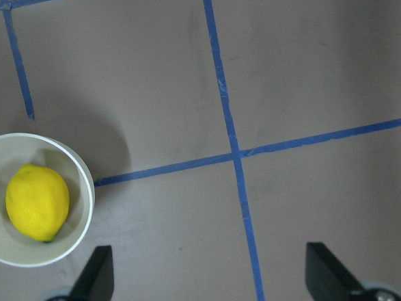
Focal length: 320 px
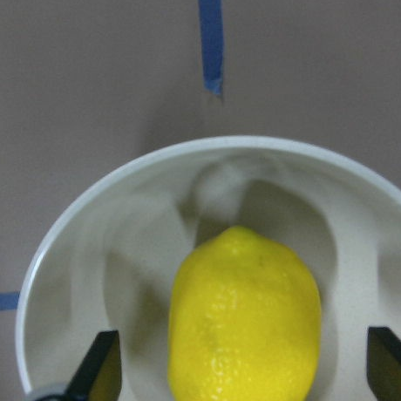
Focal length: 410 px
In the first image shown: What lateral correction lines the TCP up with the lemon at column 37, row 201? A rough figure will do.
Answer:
left by 0.18 meters
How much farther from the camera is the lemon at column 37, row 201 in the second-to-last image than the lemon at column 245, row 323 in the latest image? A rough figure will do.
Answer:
0.21 meters
